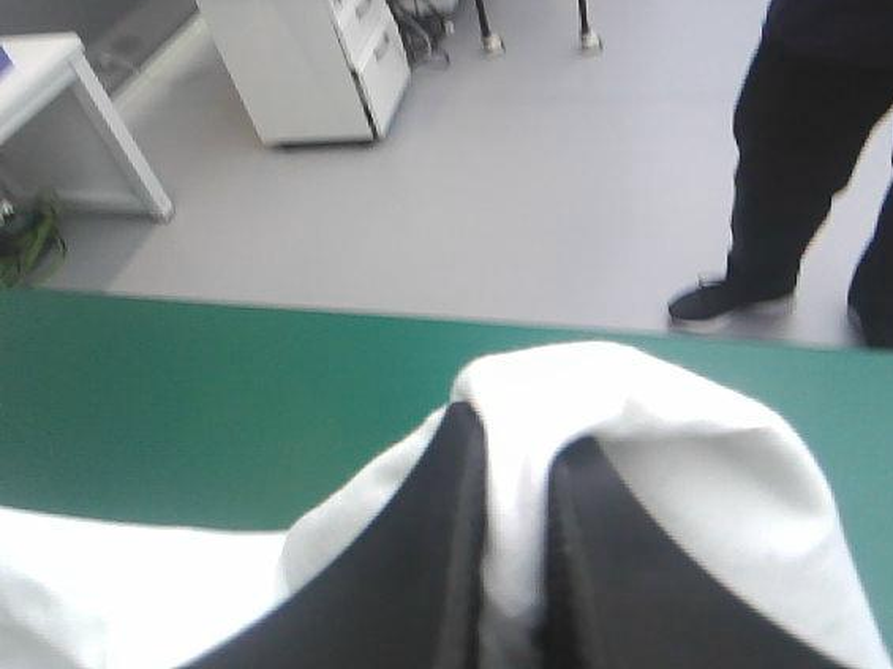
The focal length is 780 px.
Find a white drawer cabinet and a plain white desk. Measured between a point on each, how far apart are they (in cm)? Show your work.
White drawer cabinet: pixel (308, 43), depth ≈ 224.5 cm
Plain white desk: pixel (65, 86), depth ≈ 199.4 cm
Offset in the image plane ≈ 57.9 cm
Depth offset = 224.5 - 199.4 = 25.1 cm
Total distance = sqrt(offset in the image plane^2 + depth offset^2) = sqrt(57.9^2 + 25.1^2) = 63.1 cm
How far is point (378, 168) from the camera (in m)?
2.369
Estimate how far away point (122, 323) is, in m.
0.852
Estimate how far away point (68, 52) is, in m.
1.993
